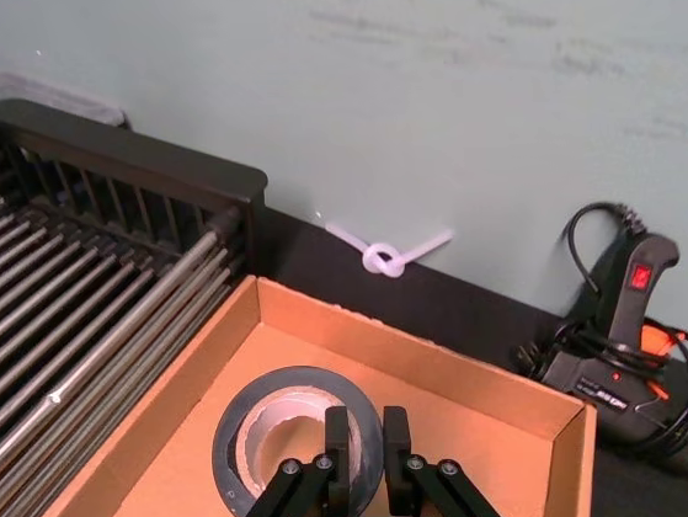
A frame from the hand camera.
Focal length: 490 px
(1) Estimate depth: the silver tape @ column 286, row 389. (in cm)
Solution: I'd estimate 18.7 cm.
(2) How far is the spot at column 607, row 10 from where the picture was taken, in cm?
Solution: Roughly 21.6 cm.
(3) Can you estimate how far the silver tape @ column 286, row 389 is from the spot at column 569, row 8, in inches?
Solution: ~8.3 in
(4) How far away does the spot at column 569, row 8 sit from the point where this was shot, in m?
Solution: The spot at column 569, row 8 sits about 0.223 m away.
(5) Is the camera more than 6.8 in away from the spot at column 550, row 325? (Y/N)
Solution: Y
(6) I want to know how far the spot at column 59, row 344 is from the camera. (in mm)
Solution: 288 mm or so.
